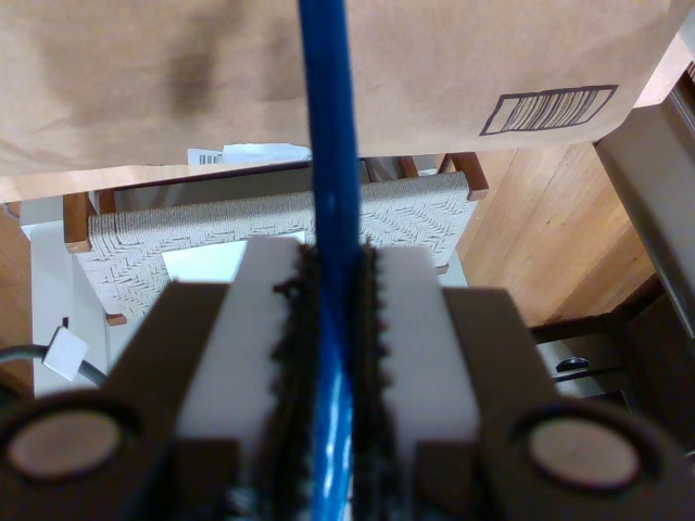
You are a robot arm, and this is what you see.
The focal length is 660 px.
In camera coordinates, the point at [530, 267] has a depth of 2.6 m.
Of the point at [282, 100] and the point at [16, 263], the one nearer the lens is the point at [282, 100].
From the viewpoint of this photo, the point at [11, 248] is 1.9 m away.
